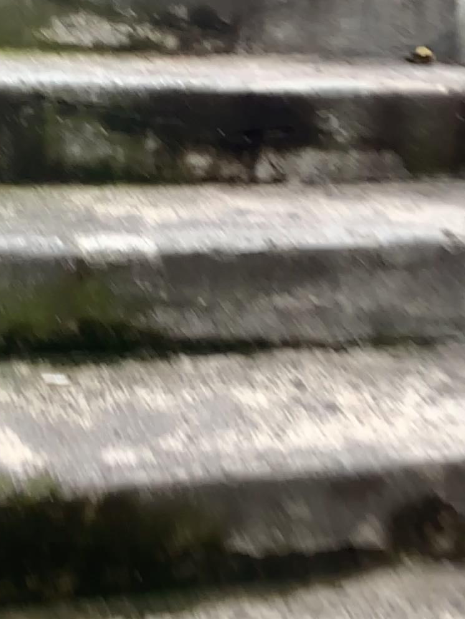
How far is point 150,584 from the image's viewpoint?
1.17 metres

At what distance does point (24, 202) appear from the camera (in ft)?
4.65

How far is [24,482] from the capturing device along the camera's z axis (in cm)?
108

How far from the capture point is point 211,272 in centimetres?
138

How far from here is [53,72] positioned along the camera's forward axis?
160cm

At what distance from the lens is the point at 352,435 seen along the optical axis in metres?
1.25

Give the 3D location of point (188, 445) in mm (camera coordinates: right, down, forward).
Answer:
(-53, 159, 1179)

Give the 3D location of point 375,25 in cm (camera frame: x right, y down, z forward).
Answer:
(28, -56, 196)

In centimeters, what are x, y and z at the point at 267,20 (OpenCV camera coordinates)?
(7, -56, 188)

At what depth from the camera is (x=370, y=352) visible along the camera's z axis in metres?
1.46

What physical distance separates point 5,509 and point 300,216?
25.1 inches

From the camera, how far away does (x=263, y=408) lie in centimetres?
130

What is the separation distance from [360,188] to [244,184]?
0.20 m

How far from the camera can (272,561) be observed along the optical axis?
3.97 feet
